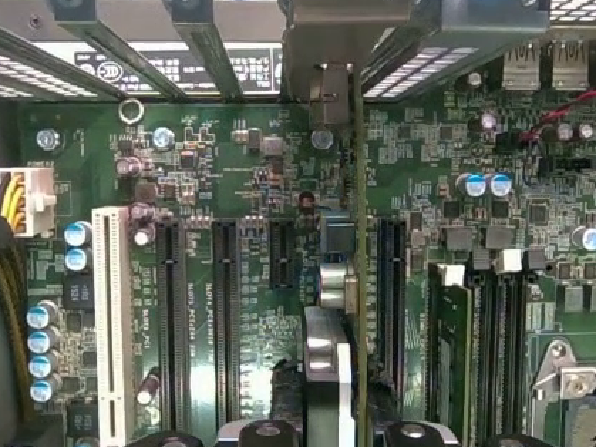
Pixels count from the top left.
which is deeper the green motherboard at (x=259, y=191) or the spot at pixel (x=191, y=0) the green motherboard at (x=259, y=191)
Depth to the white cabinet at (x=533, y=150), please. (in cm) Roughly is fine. not in view
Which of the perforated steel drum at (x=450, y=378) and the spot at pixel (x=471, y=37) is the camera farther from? not in this picture
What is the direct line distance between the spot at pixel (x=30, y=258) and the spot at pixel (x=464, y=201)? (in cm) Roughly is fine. 16 centimeters
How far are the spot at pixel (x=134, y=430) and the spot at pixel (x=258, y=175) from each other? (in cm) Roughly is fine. 11 centimeters
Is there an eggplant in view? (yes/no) no
